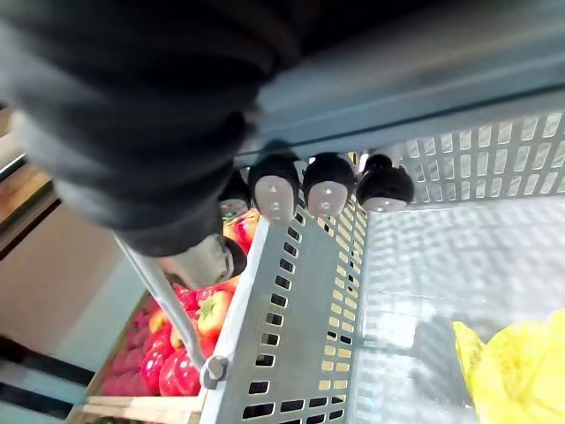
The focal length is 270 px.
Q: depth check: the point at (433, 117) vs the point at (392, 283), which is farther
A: It would be the point at (392, 283).
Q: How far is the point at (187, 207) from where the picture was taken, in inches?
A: The point at (187, 207) sits about 2.6 inches away.
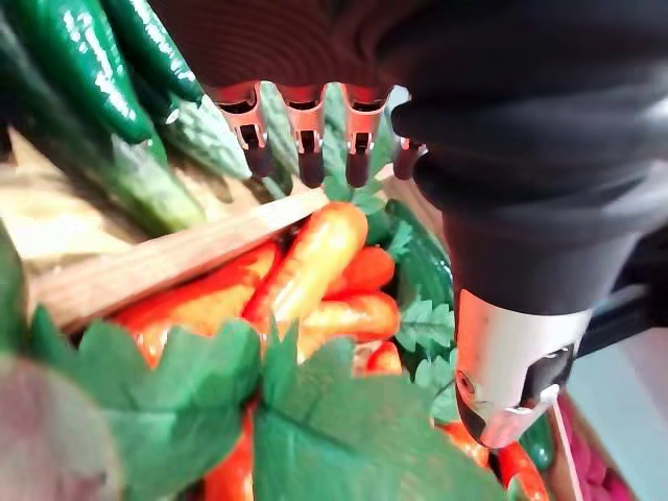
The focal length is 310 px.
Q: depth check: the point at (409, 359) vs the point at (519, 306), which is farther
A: It would be the point at (409, 359).
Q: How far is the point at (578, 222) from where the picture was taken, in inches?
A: The point at (578, 222) sits about 2.2 inches away.
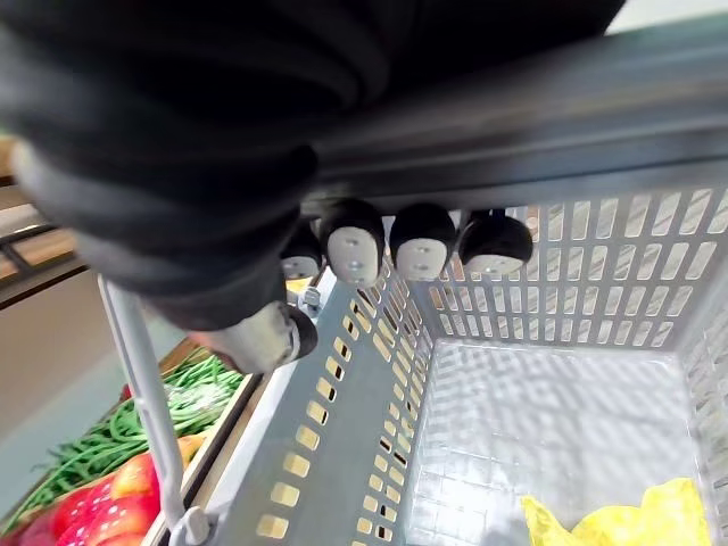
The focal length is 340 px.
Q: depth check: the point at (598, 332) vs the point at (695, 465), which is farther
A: It would be the point at (598, 332).
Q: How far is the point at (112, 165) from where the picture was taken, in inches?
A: The point at (112, 165) sits about 1.7 inches away.
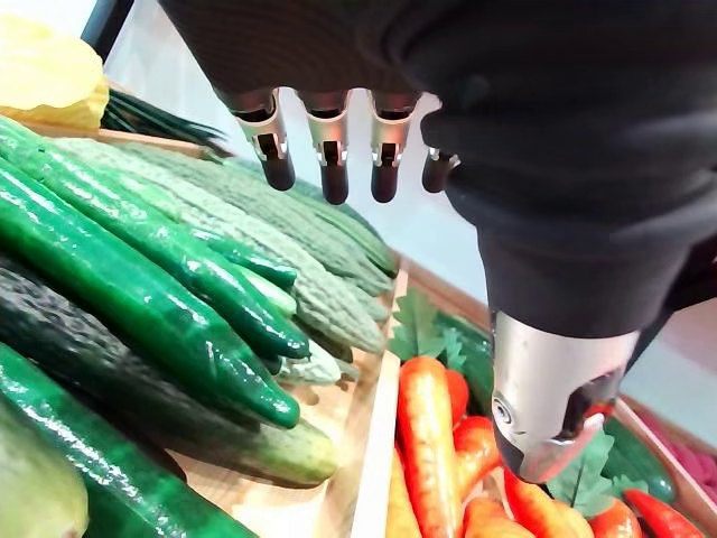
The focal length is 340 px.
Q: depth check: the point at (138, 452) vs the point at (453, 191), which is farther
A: It would be the point at (138, 452).
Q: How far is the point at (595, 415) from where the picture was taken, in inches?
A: The point at (595, 415) sits about 3.1 inches away.
